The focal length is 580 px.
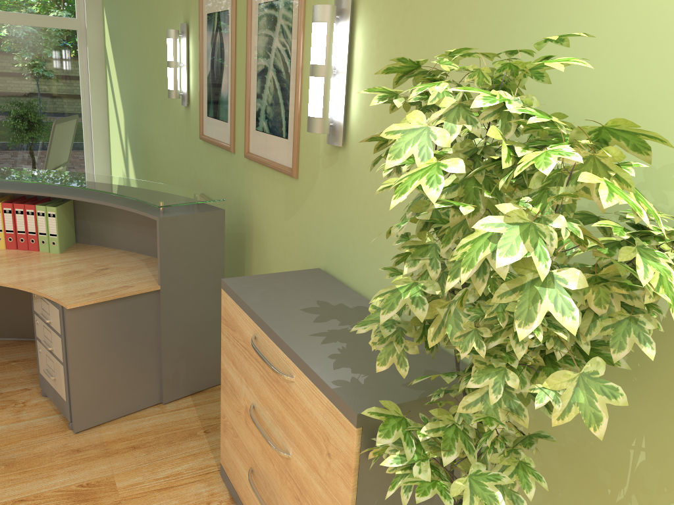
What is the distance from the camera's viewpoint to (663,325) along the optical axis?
1.27 m

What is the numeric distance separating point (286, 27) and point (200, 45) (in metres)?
1.38

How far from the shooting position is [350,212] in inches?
94.9

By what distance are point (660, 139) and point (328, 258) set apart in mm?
1836

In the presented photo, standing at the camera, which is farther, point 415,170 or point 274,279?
point 274,279

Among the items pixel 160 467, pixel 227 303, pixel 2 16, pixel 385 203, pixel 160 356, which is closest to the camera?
pixel 385 203

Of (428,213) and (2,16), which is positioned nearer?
(428,213)

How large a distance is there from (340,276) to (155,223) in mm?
1442

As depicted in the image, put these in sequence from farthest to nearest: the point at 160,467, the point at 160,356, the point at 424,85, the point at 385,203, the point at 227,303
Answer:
the point at 160,356
the point at 160,467
the point at 227,303
the point at 385,203
the point at 424,85

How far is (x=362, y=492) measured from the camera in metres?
1.61

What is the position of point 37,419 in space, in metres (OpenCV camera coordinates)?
(-1.57, 0.87, 3.06)

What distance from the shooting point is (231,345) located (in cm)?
240

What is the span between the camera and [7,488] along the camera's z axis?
2554 mm

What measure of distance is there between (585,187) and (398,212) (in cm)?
116

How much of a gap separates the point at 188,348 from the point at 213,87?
1.71m

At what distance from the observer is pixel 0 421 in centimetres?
302

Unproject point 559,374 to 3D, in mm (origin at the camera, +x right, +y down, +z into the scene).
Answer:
(387, 213, 1016)

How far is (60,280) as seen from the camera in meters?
3.04

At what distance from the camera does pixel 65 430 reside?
2.98 meters

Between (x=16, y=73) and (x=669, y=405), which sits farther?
(x=16, y=73)

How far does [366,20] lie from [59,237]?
228cm

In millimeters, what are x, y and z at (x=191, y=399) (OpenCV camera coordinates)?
(-833, 840, 3333)

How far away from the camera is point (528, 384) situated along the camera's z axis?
113 cm
